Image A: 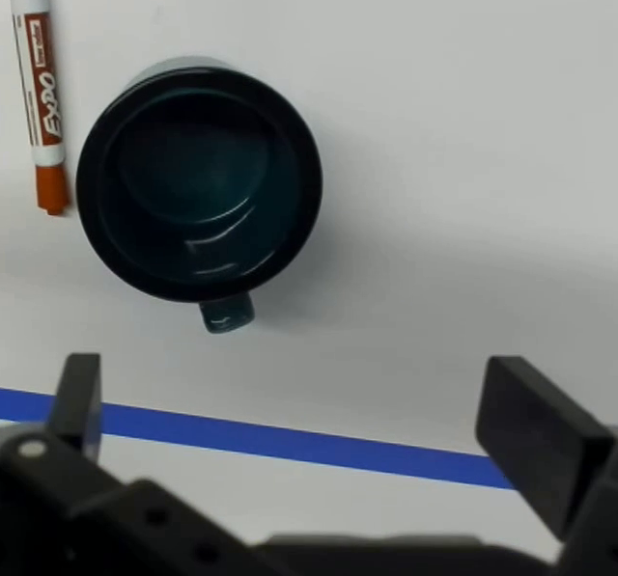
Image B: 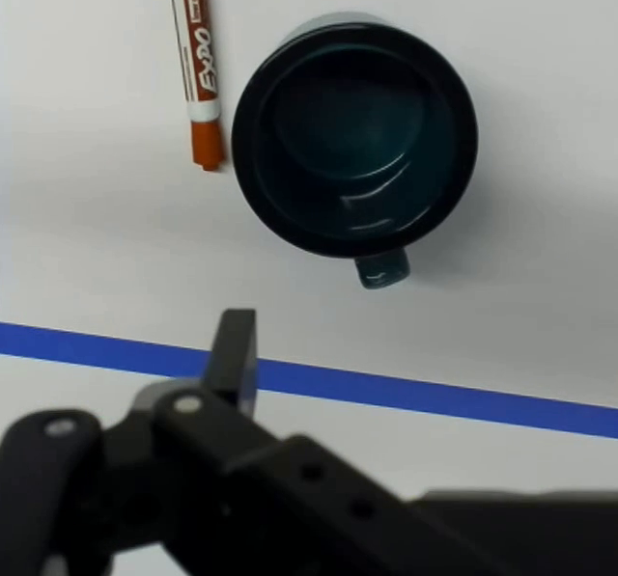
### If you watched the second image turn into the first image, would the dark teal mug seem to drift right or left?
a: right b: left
b: left

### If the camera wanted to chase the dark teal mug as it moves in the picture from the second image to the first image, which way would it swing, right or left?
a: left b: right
a: left

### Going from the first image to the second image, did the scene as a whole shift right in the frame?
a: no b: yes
b: yes

